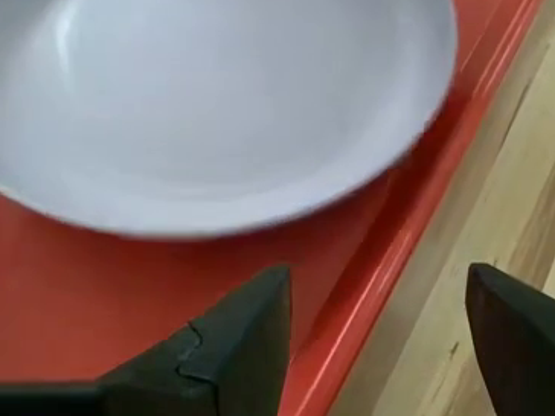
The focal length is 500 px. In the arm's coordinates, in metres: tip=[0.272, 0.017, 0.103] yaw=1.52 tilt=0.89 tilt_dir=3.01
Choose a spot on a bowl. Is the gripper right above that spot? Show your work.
Bowl: pixel (177, 76)
Spot straight below the gripper: (347, 374)
Offset right in the picture ≈ -0.087 m
Offset up in the picture ≈ 0.150 m
Picture right, in the arm's axes = (cos(yaw), sin(yaw)) = (cos(1.52), sin(1.52)) = (0.051, 0.999)
Picture up, in the arm's axes = (-sin(yaw), cos(yaw)) = (-0.999, 0.051)
Move = offset right × picture right + offset up × picture up = -0.087 × (0.051, 0.999) + 0.150 × (-0.999, 0.051) = (-0.154, -0.079) m
New position = tip + move = (0.272, 0.017) + (-0.154, -0.079) = (0.118, -0.062) m
Distance to move = √((-0.154)² + (-0.079)²) = 0.173 m
Lined up (within 0.02 m)? 0.173 ≥ 0.02, so no
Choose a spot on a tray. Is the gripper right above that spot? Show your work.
Tray: pixel (0, 296)
Spot straight below the gripper: (347, 374)
Offset right in the picture ≈ -0.142 m
Offset up in the picture ≈ 0.032 m
Picture right, in the arm's axes = (cos(yaw), sin(yaw)) = (cos(1.52), sin(1.52)) = (0.051, 0.999)
Picture up, in the arm's axes = (-sin(yaw), cos(yaw)) = (-0.999, 0.051)
Move = offset right × picture right + offset up × picture up = -0.142 × (0.051, 0.999) + 0.032 × (-0.999, 0.051) = (-0.039, -0.140) m
New position = tip + move = (0.272, 0.017) + (-0.039, -0.140) = (0.233, -0.123) m
Distance to move = √((-0.039)² + (-0.140)²) = 0.145 m
Lined up (within 0.02 m)? 0.145 ≥ 0.02, so no
